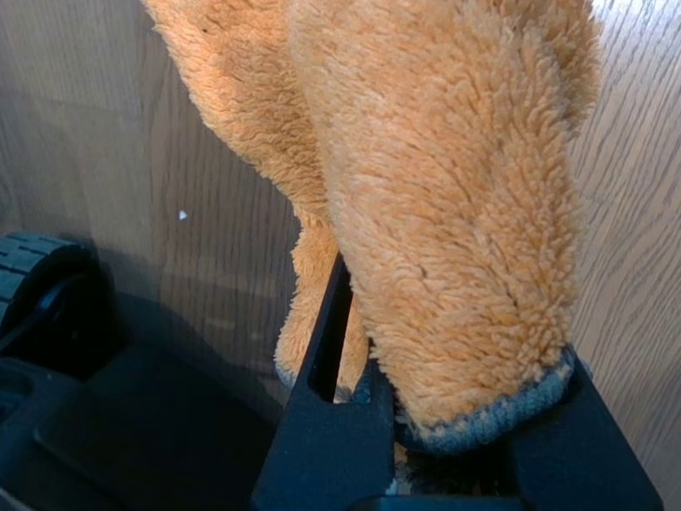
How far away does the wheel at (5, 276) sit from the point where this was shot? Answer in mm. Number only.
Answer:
429
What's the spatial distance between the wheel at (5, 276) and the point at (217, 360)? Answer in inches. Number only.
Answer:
8.1
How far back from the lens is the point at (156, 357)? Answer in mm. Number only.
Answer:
512
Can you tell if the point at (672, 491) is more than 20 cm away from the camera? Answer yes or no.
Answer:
Yes
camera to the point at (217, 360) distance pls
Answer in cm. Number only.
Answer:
56.0
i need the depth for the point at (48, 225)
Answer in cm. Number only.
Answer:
52.4
